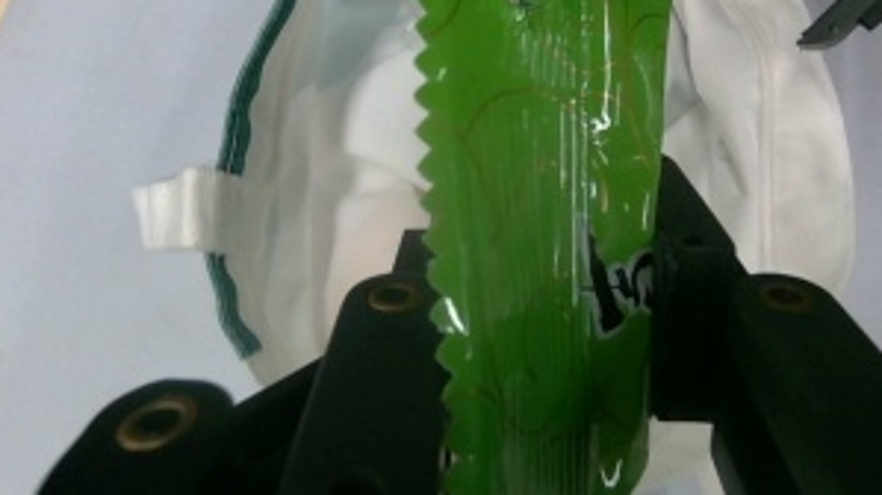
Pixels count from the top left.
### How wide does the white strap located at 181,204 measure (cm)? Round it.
2 cm

